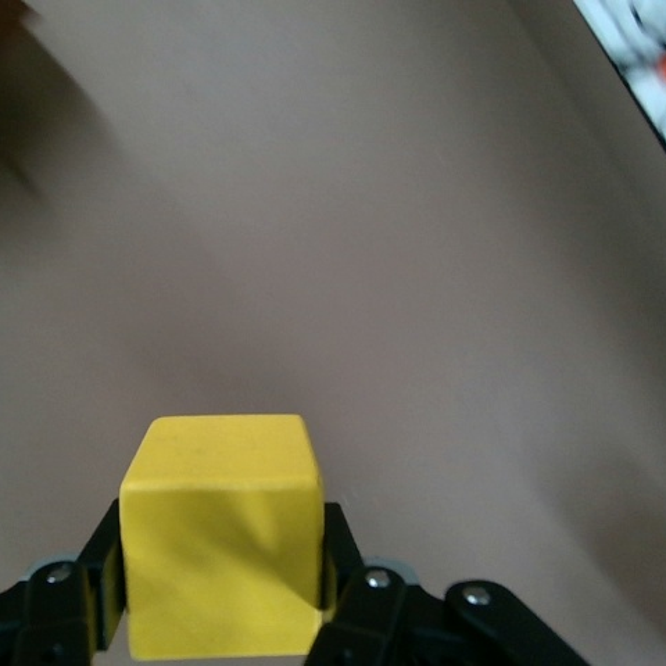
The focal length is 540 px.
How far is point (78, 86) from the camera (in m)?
0.473
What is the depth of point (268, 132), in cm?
47.9
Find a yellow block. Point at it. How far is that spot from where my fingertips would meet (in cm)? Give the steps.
Where the fingertips would meet: pixel (231, 530), depth ≈ 16.4 cm
Yellow block: pixel (222, 491), depth ≈ 13.1 cm
Ahead = object depth - fingertip depth = 13.1 - 16.4 = -3.3 cm
Right of the fingertips ≈ 0.0 cm
Down from the fingertips ≈ -2.1 cm
Total distance = sqrt(ahead^2 + right^2 + down^2) = sqrt((-3.3)^2 + 0.0^2 + (-2.1)^2) = 3.9 cm
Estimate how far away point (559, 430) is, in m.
0.529
